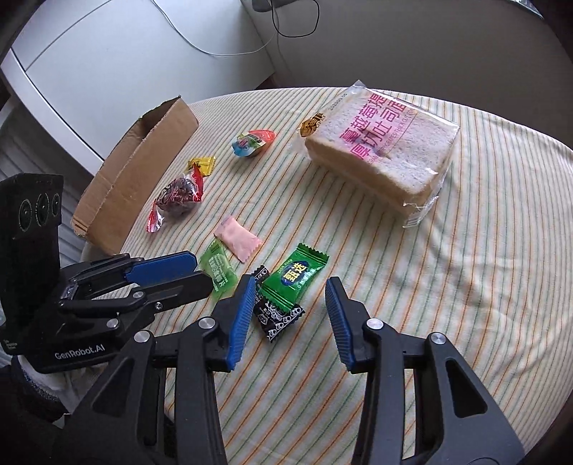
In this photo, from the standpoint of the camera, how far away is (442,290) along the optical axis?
0.346 feet

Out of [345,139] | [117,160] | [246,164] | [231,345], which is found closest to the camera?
[231,345]

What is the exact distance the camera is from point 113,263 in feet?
0.439

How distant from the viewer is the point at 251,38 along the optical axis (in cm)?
51.3

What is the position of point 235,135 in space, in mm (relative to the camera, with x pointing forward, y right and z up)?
(258, -67, 115)

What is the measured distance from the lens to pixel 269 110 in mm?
262

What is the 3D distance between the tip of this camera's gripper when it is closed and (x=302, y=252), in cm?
2.9

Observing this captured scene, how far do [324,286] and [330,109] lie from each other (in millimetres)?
133

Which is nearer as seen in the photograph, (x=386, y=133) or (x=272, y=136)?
(x=386, y=133)

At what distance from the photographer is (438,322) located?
0.097 metres

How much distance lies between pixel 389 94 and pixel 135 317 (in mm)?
306

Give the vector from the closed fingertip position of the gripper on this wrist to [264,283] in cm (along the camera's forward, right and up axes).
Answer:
(0.6, -1.6, 0.0)

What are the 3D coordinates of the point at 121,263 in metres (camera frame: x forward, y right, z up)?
(0.136, -0.131, -0.029)

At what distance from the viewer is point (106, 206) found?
7.88 inches

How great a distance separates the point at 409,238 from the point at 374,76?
0.588m

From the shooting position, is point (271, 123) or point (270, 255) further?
point (271, 123)

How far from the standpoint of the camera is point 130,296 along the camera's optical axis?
93 millimetres

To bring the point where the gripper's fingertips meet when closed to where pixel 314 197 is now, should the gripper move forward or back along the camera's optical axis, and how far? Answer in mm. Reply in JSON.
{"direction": "forward", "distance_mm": 42}

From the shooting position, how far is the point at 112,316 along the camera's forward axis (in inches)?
3.15

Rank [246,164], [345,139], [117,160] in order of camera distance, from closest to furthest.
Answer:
[345,139] → [246,164] → [117,160]

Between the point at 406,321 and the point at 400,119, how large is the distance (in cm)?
13.3

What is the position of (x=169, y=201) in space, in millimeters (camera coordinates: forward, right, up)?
(197, -118, 24)

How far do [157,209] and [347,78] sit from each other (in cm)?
62.9

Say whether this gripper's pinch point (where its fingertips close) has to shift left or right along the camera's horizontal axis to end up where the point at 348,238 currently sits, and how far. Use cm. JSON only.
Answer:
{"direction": "right", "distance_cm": 4.0}

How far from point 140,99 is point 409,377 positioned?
1.992 feet

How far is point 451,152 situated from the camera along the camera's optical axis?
11.6 cm

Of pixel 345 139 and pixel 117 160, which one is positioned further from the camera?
pixel 117 160
